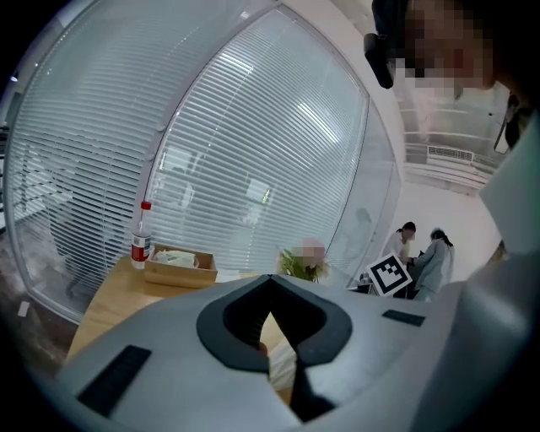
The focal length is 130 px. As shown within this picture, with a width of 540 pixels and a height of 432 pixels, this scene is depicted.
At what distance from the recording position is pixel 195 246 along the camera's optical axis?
0.455 meters

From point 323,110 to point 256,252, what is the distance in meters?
0.869

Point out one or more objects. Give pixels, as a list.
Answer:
- vase (283, 368)

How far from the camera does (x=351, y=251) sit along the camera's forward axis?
0.958 m

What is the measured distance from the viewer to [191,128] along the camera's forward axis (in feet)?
1.145

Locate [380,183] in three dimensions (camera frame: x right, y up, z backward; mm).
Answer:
(962, 271, -892)

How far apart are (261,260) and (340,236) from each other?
654 mm

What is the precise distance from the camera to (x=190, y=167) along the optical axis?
1.264 feet

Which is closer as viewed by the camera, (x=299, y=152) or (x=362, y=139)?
(x=299, y=152)

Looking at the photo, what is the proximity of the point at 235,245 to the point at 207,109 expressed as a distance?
0.550 meters

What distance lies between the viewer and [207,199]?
1.445 ft

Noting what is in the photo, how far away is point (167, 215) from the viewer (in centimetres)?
38.2

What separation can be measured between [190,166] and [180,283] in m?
0.389

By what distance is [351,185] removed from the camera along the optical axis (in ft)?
2.809

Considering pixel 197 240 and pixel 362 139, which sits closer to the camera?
pixel 197 240

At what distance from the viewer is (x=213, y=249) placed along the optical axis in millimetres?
493

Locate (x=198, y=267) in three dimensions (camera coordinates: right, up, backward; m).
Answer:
(-0.282, -0.209, -0.446)

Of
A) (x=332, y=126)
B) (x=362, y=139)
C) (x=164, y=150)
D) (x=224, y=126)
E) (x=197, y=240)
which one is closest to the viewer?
(x=164, y=150)
